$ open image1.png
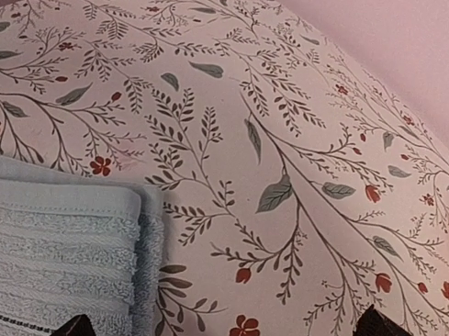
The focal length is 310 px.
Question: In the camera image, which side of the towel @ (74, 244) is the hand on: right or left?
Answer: Right.

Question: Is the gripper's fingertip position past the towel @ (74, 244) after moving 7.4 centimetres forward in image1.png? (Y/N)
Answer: Y.

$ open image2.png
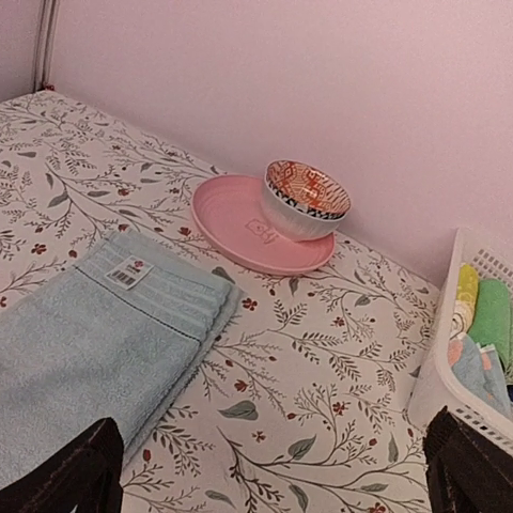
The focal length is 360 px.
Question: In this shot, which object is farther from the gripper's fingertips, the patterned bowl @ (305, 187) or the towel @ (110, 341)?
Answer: The patterned bowl.

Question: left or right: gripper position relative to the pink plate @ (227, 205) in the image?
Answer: Right.

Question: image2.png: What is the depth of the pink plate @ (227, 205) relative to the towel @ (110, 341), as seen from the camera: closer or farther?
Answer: Farther.

